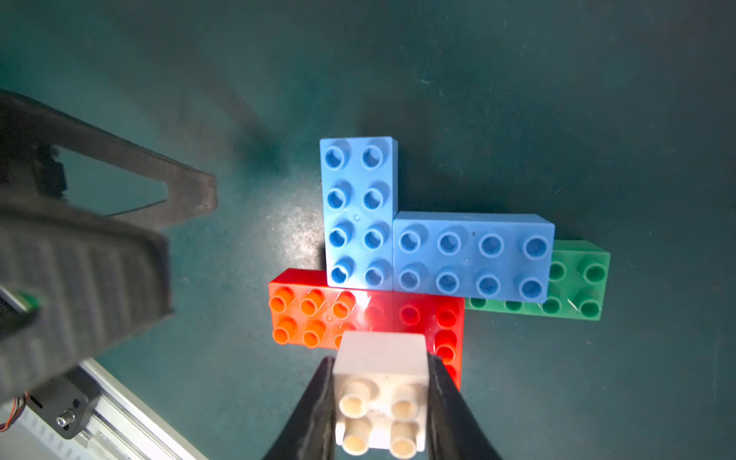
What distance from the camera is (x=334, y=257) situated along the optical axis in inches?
4.85

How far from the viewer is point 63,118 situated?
98mm

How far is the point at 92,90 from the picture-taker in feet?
0.585

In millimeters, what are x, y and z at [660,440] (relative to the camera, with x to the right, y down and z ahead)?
(170, 116, 150)

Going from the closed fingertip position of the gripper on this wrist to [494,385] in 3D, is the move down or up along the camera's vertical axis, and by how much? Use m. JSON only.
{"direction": "down", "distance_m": 0.043}

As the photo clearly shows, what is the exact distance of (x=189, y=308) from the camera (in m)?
0.200

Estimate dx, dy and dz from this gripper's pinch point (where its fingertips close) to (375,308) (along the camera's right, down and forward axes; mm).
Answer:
(-2, -14, 33)

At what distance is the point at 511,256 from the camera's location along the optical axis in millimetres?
108

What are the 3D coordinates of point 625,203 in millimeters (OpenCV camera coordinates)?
(130, -12, 131)

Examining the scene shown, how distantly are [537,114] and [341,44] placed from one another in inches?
4.29

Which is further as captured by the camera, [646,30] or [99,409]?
[99,409]

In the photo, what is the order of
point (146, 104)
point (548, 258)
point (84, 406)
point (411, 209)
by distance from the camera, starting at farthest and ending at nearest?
point (84, 406) > point (146, 104) > point (411, 209) > point (548, 258)

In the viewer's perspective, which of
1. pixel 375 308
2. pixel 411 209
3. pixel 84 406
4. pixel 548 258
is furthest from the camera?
pixel 84 406

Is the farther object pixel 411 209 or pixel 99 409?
pixel 99 409

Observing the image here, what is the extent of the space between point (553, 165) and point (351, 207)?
107 millimetres

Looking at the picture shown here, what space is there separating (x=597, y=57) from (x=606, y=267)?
92 mm

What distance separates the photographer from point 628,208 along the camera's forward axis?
131 mm

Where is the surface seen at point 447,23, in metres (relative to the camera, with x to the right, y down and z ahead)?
(0.040, -0.097, 0.131)

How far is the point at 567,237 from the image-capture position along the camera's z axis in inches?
5.48

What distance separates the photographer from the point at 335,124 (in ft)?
0.493

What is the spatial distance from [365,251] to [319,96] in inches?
3.56

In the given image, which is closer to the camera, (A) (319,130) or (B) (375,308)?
(B) (375,308)

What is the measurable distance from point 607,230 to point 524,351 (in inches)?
3.08

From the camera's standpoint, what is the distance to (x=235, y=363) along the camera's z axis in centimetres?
20.2

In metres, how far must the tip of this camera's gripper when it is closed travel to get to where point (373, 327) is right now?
0.036

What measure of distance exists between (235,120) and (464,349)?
0.198m

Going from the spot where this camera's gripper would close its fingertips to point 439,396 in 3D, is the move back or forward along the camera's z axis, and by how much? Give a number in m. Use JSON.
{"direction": "back", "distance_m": 0.027}
